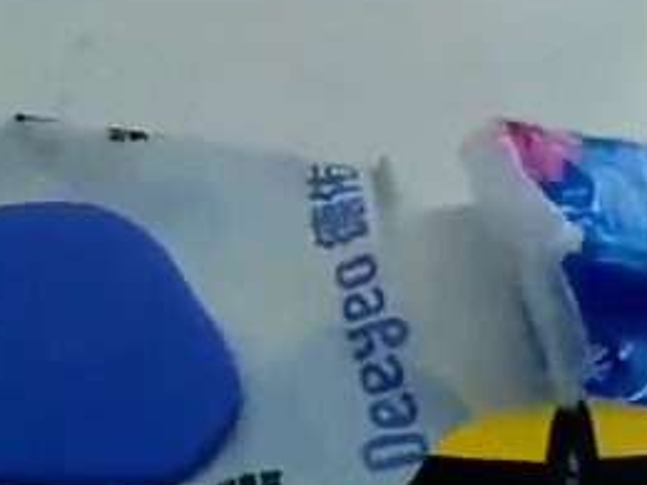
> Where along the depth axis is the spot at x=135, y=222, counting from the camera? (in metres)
0.142 metres
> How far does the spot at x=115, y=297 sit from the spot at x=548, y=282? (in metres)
0.111 metres
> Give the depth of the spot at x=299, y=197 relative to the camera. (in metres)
0.155 metres
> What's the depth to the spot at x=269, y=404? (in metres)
0.130 metres
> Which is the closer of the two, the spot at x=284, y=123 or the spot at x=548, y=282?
The spot at x=548, y=282
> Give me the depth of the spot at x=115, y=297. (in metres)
0.131 metres
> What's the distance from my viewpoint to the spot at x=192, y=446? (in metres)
0.119 metres
